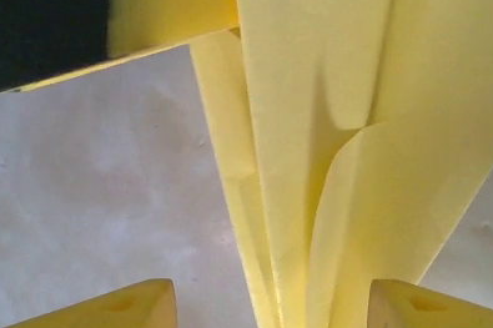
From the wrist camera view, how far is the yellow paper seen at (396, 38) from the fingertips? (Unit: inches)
2.7 inches.
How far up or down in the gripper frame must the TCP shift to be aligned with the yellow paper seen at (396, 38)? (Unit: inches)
1.5 inches up.
